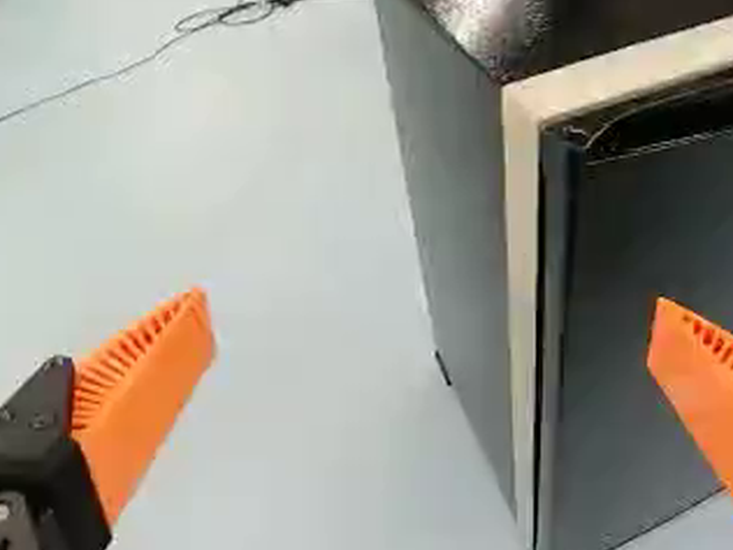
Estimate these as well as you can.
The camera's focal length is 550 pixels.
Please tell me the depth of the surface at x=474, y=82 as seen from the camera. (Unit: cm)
Approximately 40.4 centimetres.

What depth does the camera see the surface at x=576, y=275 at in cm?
Approximately 38.6 centimetres.

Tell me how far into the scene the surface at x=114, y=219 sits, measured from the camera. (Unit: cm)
Approximately 169.1 centimetres.

